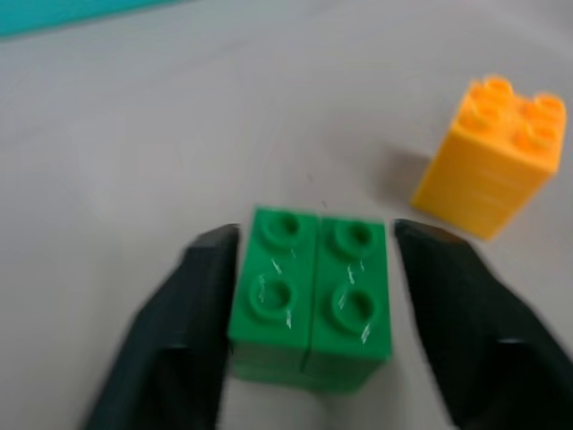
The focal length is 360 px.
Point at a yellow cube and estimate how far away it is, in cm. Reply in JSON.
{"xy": [493, 157], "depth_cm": 10.3}
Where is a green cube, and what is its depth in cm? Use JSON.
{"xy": [311, 296], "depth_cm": 7.4}
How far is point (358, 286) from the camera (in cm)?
7.4
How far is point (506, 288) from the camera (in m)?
0.073
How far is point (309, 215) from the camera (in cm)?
8.4
